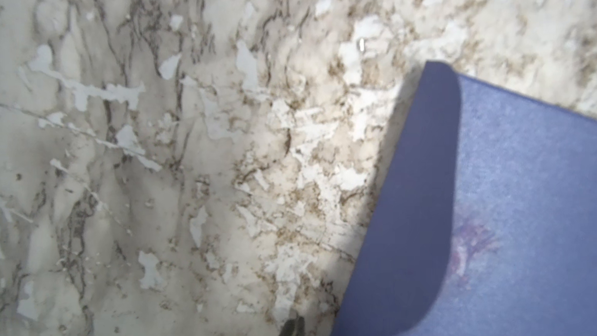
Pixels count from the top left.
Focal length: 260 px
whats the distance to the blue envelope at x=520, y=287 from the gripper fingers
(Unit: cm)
6.7 centimeters
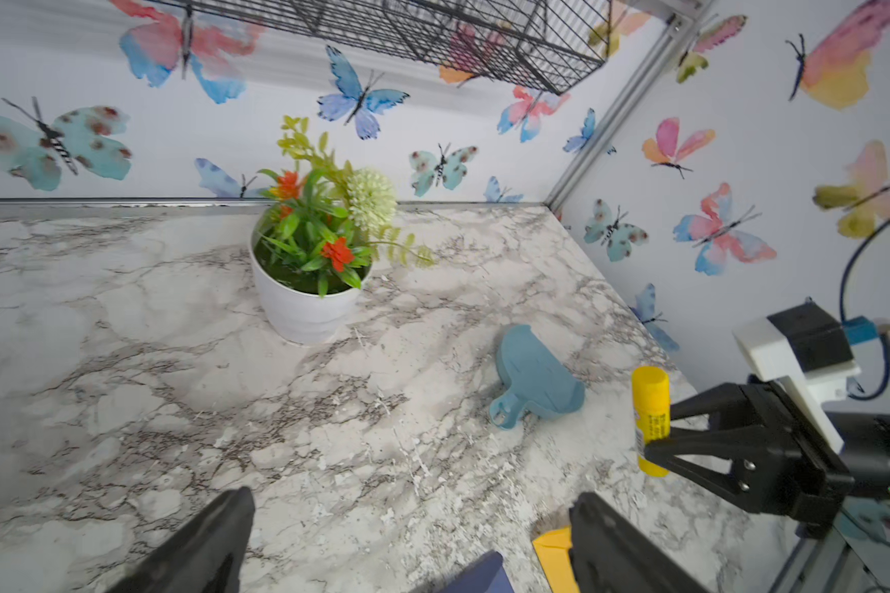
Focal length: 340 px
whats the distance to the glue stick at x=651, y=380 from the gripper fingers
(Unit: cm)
25.4 centimeters
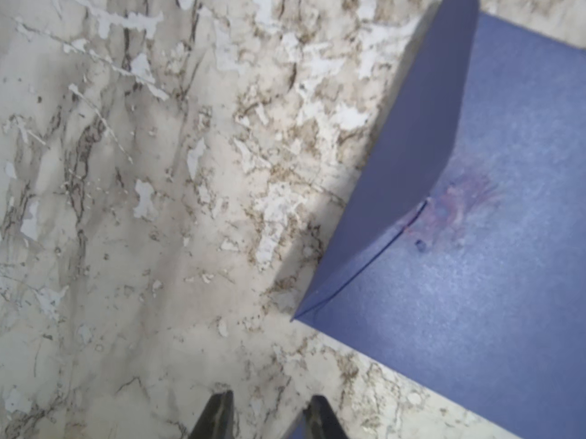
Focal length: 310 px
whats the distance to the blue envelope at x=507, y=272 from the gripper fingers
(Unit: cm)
8.8 centimeters
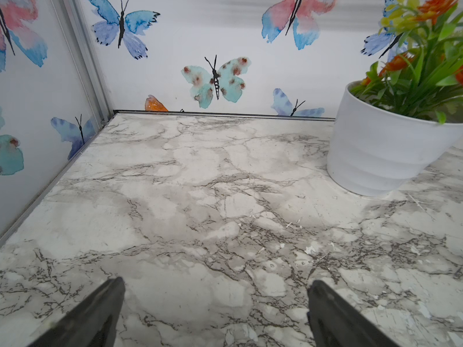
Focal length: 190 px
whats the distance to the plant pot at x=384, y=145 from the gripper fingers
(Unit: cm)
24.2 centimeters
